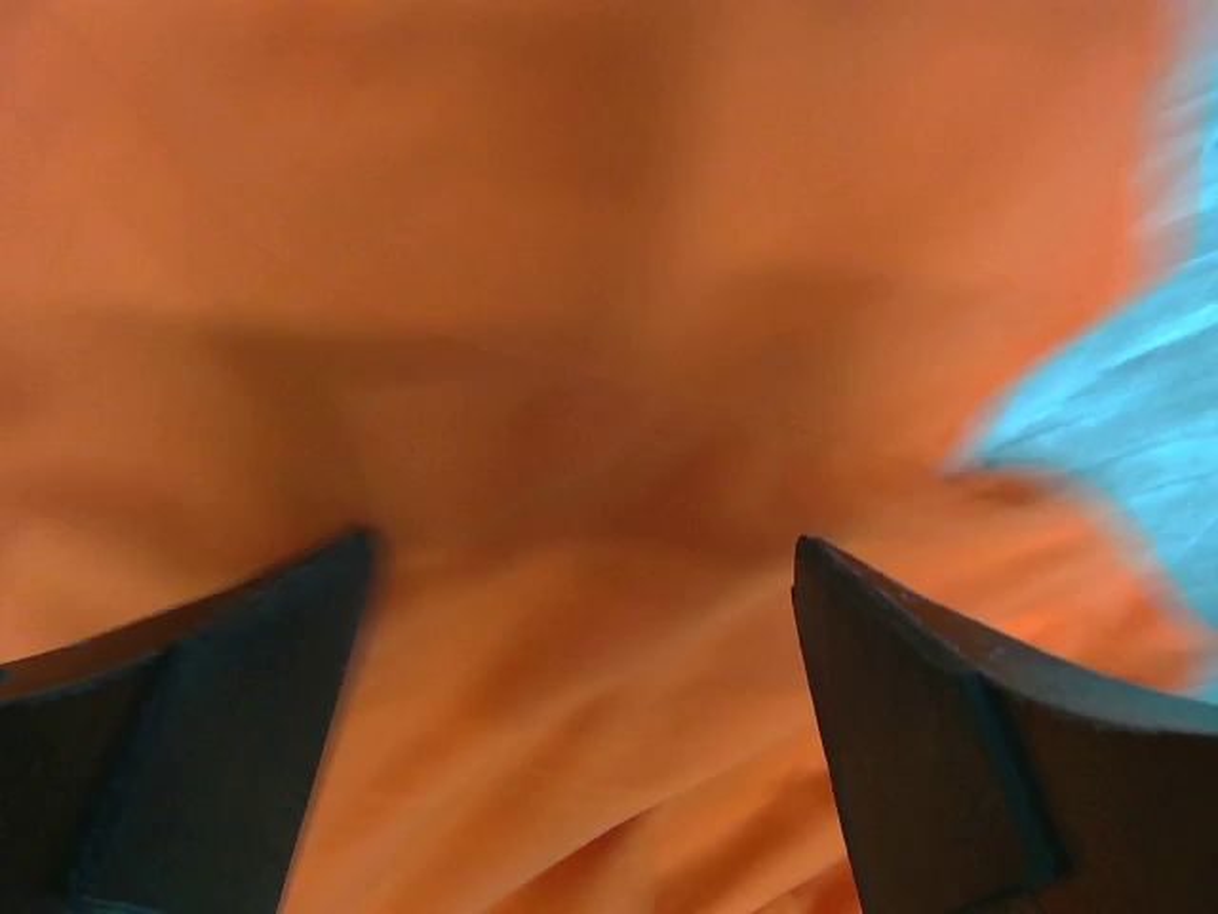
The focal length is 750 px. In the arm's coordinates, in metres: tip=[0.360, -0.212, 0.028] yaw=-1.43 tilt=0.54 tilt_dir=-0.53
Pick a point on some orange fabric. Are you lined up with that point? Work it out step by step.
Orange fabric: pixel (594, 296)
Spot straight below the gripper: (555, 513)
Offset right in the image ≈ 0.009 m
Offset up in the image ≈ 0.047 m
Image right, in the arm's axes = (cos(yaw), sin(yaw)) = (cos(-1.43), sin(-1.43)) = (0.140, -0.990)
Image up, in the arm's axes = (-sin(yaw), cos(yaw)) = (0.990, 0.140)
Move = offset right × image right + offset up × image up = 0.009 × (0.140, -0.990) + 0.047 × (0.990, 0.140) = (0.048, -0.002) m
New position = tip + move = (0.360, -0.212) + (0.048, -0.002) = (0.408, -0.214) m
Distance to move = √(0.048² + (-0.002)²) = 0.048 m
Lined up (within 0.02 m)? 0.048 ≥ 0.02, so no
